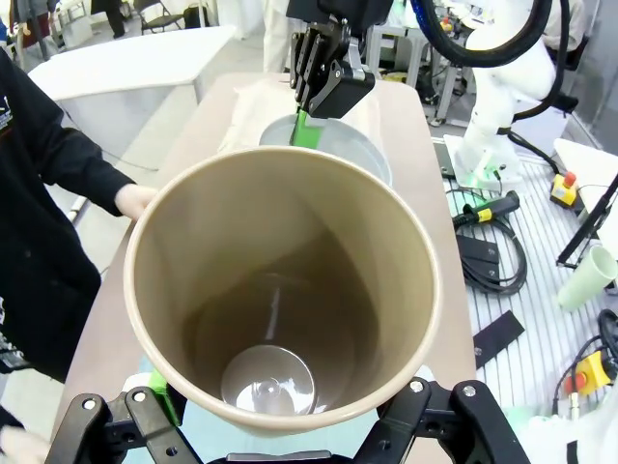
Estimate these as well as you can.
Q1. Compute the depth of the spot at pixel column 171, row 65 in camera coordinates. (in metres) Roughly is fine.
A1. Approximately 1.09 metres.

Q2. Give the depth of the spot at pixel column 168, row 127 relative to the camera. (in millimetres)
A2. Estimated at 2365 millimetres.

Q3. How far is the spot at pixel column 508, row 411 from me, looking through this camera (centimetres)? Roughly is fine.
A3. That's 51 centimetres.

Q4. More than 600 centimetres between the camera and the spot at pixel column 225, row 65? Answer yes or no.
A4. no

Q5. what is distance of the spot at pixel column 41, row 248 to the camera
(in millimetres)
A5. That's 470 millimetres.

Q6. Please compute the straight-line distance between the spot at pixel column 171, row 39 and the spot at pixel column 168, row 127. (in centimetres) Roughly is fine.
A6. It comes to 115 centimetres.

